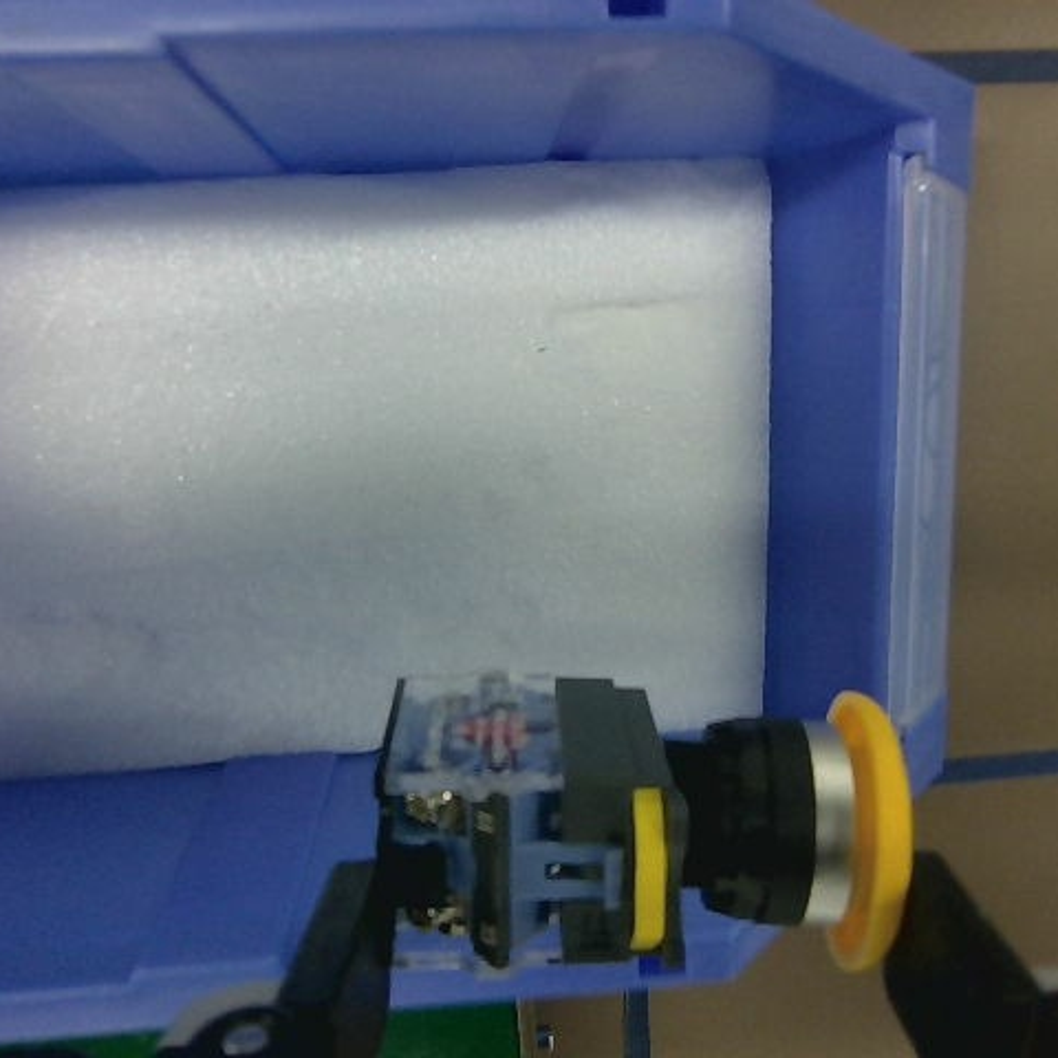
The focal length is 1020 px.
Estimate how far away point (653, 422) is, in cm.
30.3
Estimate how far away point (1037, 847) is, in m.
0.377
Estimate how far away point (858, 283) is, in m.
0.273
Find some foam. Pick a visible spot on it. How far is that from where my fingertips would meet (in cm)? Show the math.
Where the fingertips would meet: at (629, 899), depth: about 16.0 cm
Foam: at (239, 452), depth: about 29.0 cm
Ahead = object depth - fingertip depth = 29.0 - 16.0 = 13.0 cm
Right of the fingertips: about -10.1 cm
Down from the fingertips: about -8.0 cm
Straight-line distance = sqrt(ahead^2 + right^2 + down^2) = sqrt(13.0^2 + (-10.1)^2 + (-8.0)^2) = 18.3 cm
